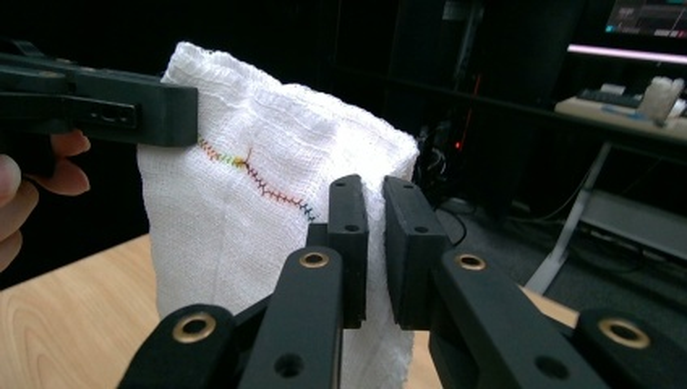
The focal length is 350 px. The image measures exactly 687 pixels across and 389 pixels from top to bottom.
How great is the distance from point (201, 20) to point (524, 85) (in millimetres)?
1272

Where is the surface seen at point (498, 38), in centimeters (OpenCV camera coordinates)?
(73.6, -74.0, 166.0)

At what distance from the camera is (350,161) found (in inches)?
4.54

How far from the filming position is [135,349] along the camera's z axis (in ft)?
1.220

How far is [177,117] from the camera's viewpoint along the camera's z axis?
137mm

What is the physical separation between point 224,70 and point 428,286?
0.113m

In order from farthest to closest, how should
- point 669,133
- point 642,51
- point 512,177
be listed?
point 512,177 > point 642,51 > point 669,133

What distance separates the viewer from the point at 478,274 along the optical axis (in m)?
0.067

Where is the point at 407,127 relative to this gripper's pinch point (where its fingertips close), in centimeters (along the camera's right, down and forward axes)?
(28.8, -31.4, 151.0)

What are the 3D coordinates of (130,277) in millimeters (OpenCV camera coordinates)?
(-282, 111, 465)

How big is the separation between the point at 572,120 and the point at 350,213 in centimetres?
106.5

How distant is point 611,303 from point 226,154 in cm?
174.3

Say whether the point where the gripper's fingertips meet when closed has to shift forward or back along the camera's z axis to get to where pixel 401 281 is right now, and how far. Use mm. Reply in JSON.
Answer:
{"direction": "back", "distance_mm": 33}

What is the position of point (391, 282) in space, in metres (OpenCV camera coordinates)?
(0.012, 0.022, 0.087)

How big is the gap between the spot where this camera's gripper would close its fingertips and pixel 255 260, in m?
0.045

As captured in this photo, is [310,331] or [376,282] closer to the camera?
[310,331]

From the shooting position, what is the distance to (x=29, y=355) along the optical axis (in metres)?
0.359

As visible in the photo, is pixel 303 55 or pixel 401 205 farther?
pixel 303 55

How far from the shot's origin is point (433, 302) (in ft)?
0.256

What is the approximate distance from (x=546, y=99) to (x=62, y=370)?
1.563 m

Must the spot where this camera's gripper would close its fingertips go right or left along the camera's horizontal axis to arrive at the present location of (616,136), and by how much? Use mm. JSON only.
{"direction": "right", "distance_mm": 691}

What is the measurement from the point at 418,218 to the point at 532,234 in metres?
2.000

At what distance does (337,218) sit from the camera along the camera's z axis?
0.268 feet

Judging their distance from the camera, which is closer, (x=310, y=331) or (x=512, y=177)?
(x=310, y=331)

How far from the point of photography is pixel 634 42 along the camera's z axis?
120.7 centimetres

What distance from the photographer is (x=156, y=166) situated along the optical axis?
5.88 inches

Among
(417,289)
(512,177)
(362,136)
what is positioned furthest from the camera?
(512,177)
